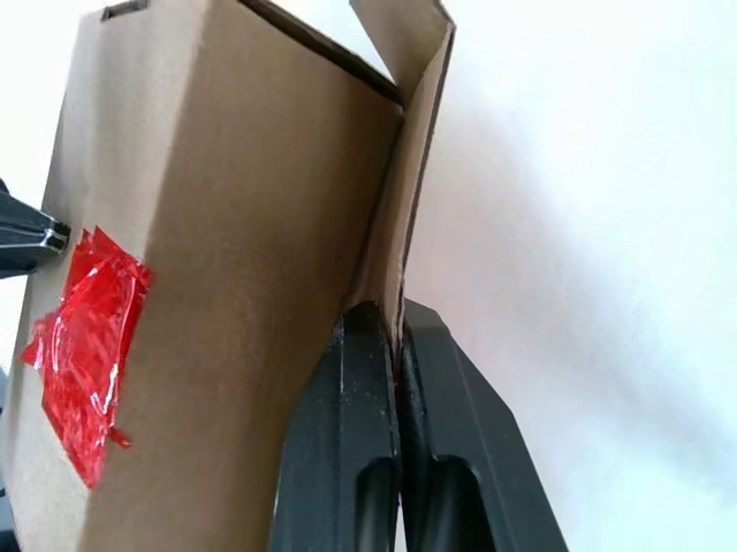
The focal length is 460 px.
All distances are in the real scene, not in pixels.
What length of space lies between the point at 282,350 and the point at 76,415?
0.04 meters

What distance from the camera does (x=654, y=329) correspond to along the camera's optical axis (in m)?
0.10

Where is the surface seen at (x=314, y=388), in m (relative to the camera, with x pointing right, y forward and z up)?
(-0.007, 0.064, -0.016)

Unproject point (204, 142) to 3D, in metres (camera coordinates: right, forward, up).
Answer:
(-0.029, 0.082, 0.024)

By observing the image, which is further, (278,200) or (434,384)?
(278,200)

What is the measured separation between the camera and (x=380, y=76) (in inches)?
4.04

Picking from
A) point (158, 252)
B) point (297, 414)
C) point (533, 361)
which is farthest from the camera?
point (533, 361)

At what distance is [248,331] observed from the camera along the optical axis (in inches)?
3.77

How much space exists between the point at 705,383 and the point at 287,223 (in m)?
0.10

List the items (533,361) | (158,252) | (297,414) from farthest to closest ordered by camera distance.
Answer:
(533,361), (158,252), (297,414)

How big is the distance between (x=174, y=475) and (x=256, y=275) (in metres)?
0.04

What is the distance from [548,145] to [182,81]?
0.09m

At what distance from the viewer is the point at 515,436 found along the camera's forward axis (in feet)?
0.20

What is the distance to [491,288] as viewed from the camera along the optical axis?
122 millimetres

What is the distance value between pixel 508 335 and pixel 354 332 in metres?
0.06

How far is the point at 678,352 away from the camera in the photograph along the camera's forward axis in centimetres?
10.0

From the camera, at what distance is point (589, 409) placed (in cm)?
10.7

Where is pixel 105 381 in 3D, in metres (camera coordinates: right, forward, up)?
(-0.048, 0.084, -0.020)

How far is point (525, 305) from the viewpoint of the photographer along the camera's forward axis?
117 millimetres

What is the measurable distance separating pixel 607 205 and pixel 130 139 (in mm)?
107

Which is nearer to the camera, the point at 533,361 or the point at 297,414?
the point at 297,414

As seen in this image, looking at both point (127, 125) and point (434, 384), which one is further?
point (127, 125)

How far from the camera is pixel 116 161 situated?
3.69 inches
